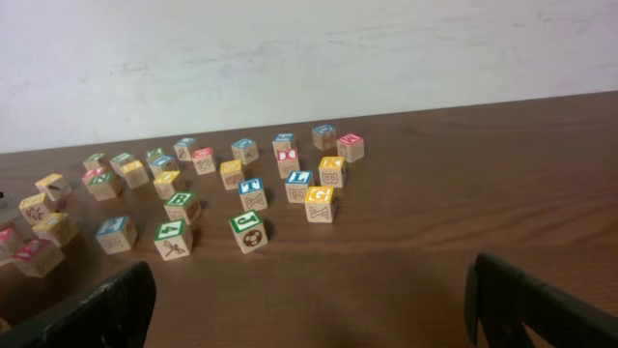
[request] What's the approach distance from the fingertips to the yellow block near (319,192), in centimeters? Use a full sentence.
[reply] In the gripper's forward direction, the gap from the tips to the yellow block near (319,192) measures 24.4cm.
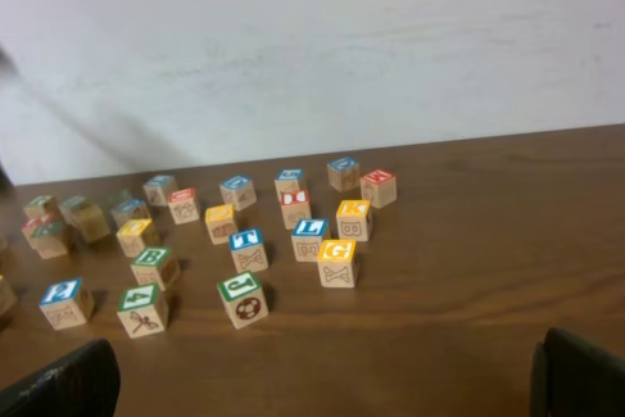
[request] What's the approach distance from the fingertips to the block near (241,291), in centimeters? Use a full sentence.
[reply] In the gripper's forward direction, the gap from the tips to the block near (241,291) measures 20.3cm.
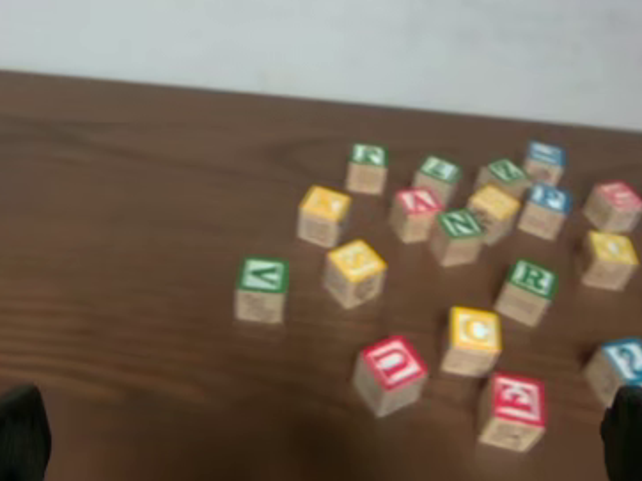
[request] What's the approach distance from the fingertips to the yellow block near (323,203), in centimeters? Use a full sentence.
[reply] In the gripper's forward direction, the gap from the tips to the yellow block near (323,203) measures 32.2cm.
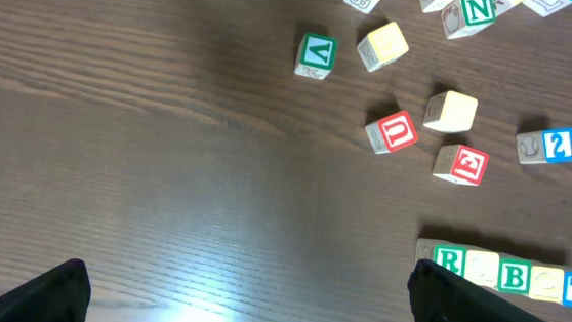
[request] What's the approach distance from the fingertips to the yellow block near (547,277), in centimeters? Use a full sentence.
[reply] In the gripper's forward direction, the gap from the tips to the yellow block near (547,277) measures 15.1cm.
